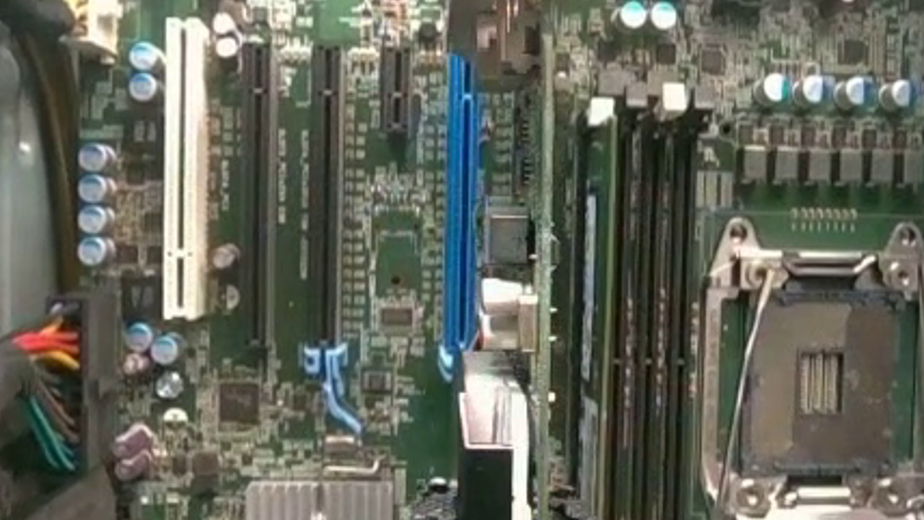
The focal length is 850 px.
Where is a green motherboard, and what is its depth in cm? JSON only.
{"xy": [372, 354], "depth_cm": 26.2}
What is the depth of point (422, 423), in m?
0.264
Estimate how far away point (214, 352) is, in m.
0.258
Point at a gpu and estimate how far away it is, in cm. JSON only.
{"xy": [491, 505], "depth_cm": 12.5}
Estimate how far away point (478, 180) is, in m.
0.258
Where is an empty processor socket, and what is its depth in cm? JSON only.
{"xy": [830, 378], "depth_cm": 27.1}
